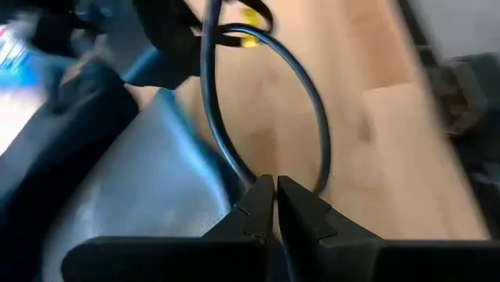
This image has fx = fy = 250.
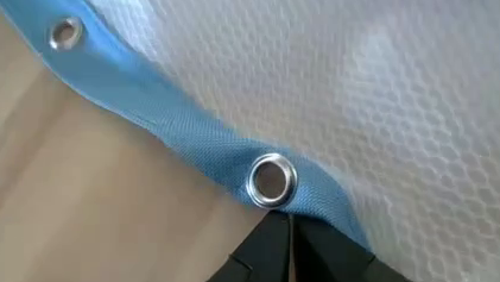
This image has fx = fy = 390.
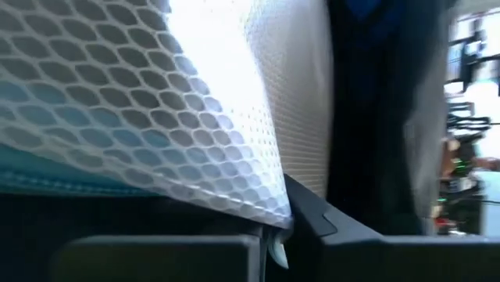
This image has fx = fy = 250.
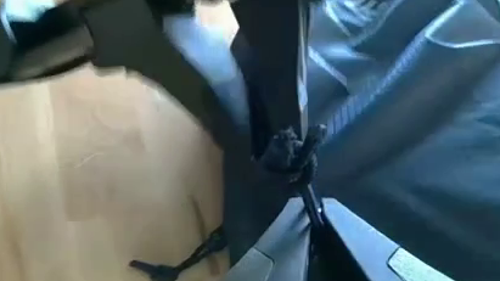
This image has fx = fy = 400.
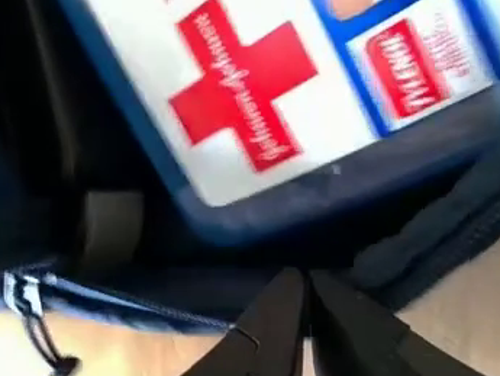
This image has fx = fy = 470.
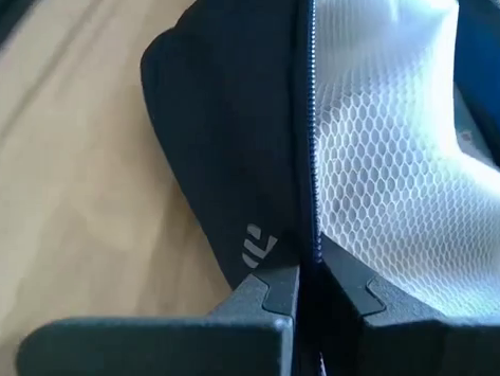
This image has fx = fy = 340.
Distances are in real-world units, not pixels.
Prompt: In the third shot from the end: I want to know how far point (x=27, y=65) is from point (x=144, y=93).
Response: about 0.118 meters

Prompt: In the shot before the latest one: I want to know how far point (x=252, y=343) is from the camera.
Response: about 0.067 meters

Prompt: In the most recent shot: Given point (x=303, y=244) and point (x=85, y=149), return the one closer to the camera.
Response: point (x=303, y=244)

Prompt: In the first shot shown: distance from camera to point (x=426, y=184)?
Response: about 0.200 meters

